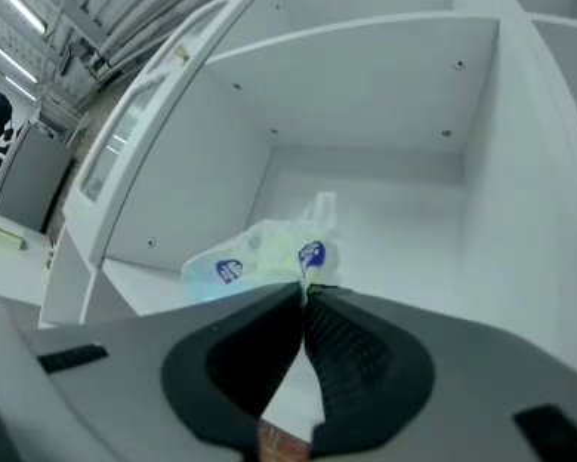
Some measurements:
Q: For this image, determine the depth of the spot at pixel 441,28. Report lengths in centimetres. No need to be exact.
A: 12 cm
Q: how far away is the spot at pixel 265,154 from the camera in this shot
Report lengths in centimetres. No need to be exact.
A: 45 cm
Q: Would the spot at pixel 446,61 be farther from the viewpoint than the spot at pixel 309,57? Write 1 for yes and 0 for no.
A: 0
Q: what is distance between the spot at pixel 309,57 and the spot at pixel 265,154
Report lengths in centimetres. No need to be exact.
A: 26 cm
